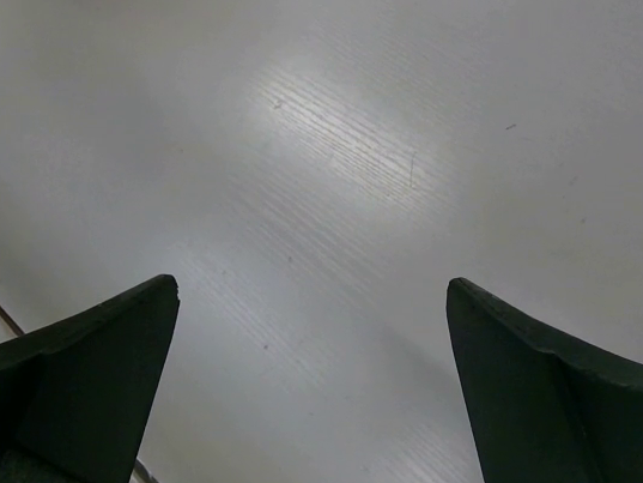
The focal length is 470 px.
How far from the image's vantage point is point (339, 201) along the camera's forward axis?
12.13 inches

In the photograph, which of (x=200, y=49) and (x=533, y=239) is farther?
(x=200, y=49)

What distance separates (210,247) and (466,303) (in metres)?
0.244

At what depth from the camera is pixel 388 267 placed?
0.296 meters

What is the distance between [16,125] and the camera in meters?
0.413

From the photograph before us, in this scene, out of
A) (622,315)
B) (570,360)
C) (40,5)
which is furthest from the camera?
(40,5)

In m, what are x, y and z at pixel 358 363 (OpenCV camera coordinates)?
(0.024, 0.077, 0.301)

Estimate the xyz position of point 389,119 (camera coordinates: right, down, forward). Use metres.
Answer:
(0.044, -0.078, 0.298)

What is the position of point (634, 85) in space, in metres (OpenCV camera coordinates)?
(0.172, -0.086, 0.251)

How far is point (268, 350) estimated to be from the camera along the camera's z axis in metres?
0.322

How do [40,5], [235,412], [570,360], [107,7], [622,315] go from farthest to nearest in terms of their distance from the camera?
1. [40,5]
2. [107,7]
3. [235,412]
4. [622,315]
5. [570,360]

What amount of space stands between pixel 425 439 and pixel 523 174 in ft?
0.551

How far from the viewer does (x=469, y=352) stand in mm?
125

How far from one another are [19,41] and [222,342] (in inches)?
13.03

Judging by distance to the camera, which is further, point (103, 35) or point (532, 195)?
point (103, 35)

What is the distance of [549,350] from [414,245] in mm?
205

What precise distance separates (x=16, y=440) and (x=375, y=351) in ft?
0.785

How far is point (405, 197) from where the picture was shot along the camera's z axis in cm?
29.3

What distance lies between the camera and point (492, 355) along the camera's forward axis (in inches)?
4.24

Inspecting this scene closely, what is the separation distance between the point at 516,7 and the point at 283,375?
274 mm

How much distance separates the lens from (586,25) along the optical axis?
0.260 m

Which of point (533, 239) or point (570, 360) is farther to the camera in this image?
point (533, 239)

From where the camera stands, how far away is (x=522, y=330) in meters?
0.098
